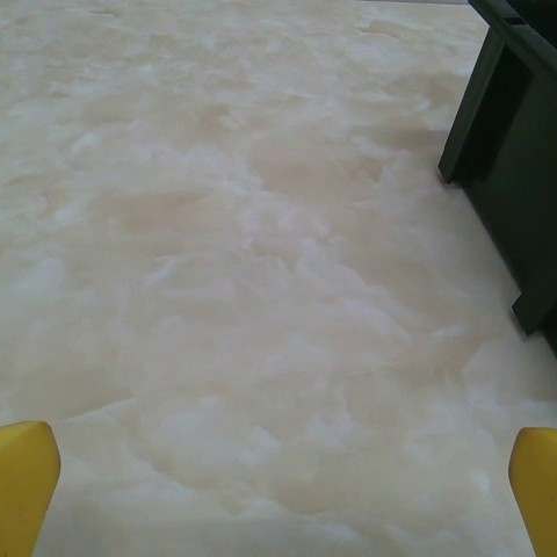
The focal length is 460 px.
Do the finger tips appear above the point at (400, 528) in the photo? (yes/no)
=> yes
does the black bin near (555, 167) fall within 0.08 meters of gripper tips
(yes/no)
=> no
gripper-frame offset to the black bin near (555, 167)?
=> right 0.100 meters, up 0.037 meters, forward 0.100 meters
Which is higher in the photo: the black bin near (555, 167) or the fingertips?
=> the black bin near (555, 167)
